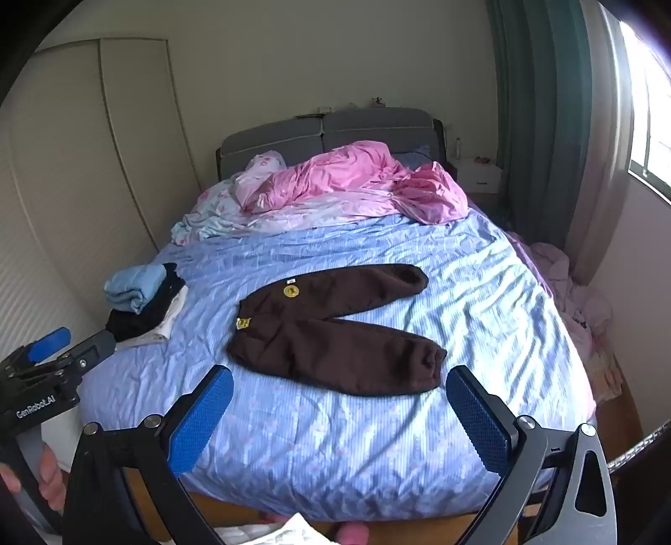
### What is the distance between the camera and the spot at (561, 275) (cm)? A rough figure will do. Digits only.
108

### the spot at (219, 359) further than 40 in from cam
No.

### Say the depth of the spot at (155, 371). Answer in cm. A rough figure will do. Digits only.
59

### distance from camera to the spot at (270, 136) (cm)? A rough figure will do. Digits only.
178

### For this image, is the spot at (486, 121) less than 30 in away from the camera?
No.

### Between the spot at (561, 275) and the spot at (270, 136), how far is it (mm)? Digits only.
2271

